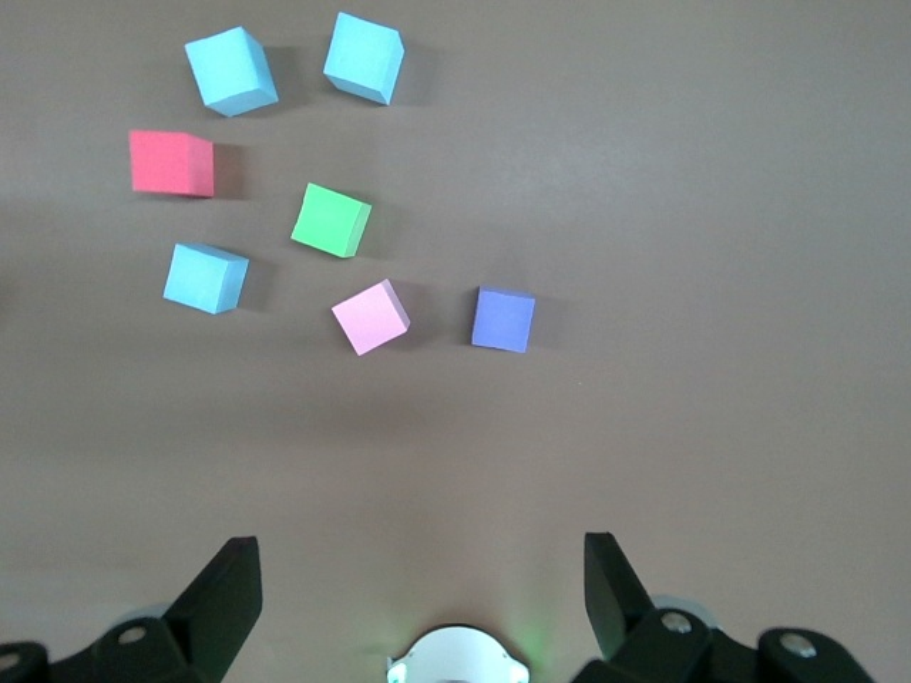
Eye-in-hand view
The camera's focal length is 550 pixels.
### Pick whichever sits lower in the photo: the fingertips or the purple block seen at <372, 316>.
the fingertips

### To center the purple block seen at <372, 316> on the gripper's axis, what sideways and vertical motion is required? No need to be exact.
0.08 metres left / 0.04 metres up

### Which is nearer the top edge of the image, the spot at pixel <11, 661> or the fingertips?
the fingertips

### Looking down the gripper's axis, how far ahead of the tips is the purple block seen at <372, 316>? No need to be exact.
approx. 0.44 metres

